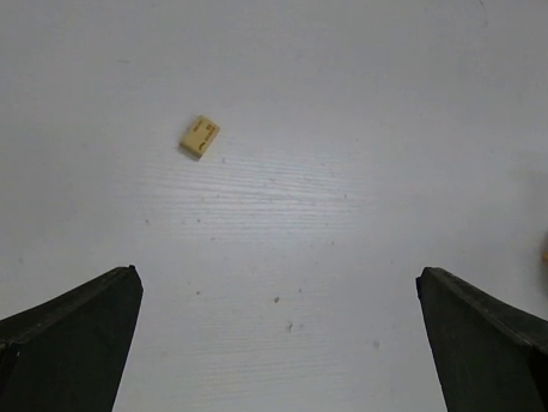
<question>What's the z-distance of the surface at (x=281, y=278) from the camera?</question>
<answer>42 cm.</answer>
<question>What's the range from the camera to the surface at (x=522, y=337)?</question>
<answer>8 cm.</answer>
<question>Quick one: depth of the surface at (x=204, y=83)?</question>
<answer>45 cm.</answer>
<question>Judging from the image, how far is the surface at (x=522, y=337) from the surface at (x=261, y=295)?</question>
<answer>34 cm.</answer>
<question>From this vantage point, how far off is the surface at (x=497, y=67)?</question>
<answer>59 cm.</answer>
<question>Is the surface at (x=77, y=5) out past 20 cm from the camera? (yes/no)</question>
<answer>Yes.</answer>
